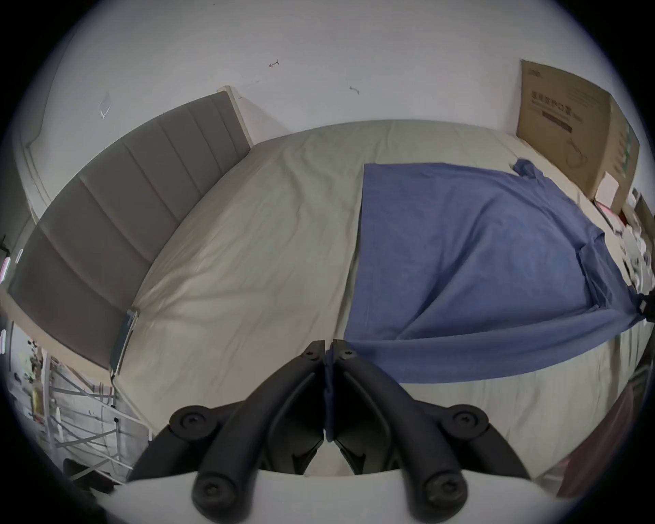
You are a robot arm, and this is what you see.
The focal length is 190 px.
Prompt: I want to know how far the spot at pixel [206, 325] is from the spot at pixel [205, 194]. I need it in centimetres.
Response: About 54.8 cm, straight-line.

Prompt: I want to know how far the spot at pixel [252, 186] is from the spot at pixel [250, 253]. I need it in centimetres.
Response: About 30.4 cm, straight-line.

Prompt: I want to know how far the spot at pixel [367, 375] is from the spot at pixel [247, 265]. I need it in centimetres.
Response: About 30.8 cm, straight-line.

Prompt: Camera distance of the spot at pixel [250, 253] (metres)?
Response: The camera is 0.347 m from the spot at pixel [250, 253].

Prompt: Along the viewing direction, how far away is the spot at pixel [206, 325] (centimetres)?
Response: Its depth is about 25.9 cm.

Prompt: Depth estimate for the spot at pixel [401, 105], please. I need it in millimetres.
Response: Close to 645 mm.

